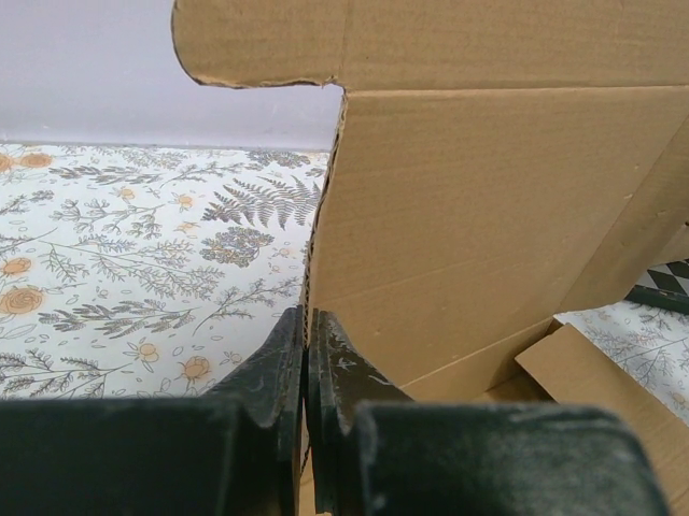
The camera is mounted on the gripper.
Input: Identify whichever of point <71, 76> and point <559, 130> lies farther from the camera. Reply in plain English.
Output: The more distant is point <71, 76>.
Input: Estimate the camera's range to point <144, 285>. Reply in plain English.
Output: Looks like 0.37 m.
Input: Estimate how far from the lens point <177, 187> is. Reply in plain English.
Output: It's about 0.48 m away.
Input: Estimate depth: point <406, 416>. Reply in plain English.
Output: Somewhere near 0.03 m.
